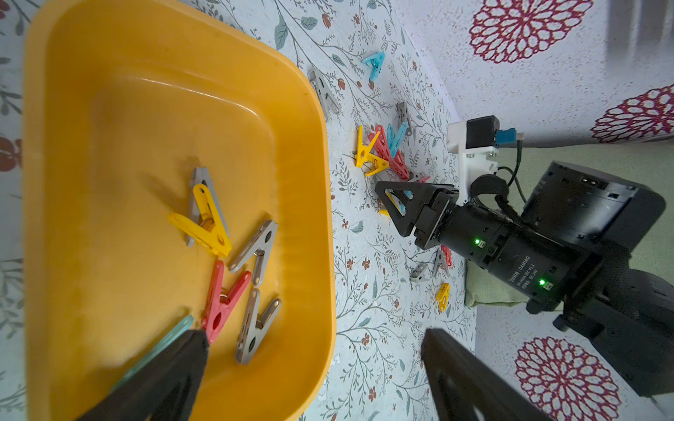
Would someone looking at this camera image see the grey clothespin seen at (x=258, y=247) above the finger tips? yes
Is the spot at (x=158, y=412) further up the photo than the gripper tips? no
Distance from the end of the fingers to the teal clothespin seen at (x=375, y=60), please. 0.397 meters
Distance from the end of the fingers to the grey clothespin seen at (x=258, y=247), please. 0.125 meters
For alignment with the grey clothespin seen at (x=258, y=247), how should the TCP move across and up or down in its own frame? left: 0.054 meters / down: 0.034 meters
